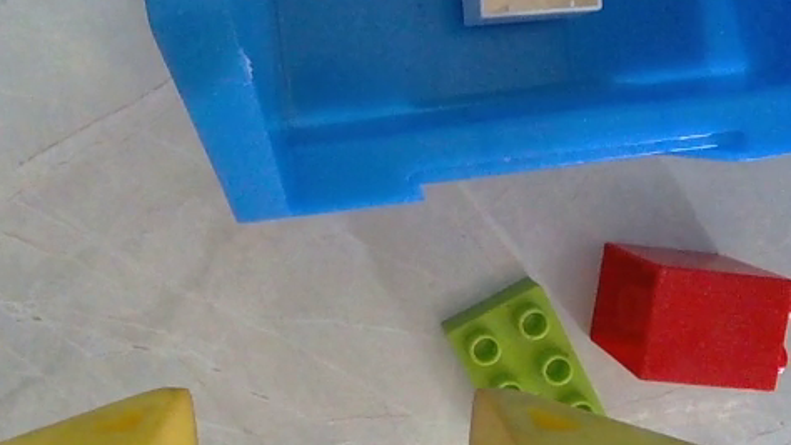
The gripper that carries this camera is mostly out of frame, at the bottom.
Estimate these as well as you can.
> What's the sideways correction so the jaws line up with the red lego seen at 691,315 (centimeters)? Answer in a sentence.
The left-right offset of the red lego seen at 691,315 with respect to the end effector is 9.6 centimeters to the right.
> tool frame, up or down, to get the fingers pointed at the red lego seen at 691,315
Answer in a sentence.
For pointing at the red lego seen at 691,315, the required vertical shift in the gripper's own frame is down.
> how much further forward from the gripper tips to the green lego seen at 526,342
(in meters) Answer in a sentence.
Measured along the approach axis, the fingertips are short of the green lego seen at 526,342 by 0.085 meters.
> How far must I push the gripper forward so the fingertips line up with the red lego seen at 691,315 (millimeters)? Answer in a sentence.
The axial distance from the jaws to the red lego seen at 691,315 is 71 millimeters.
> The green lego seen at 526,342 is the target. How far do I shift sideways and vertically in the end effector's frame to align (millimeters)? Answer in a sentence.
The in-plane displacement from the gripper axis to the green lego seen at 526,342 amounts to 58 millimeters to the right and 57 millimeters down.
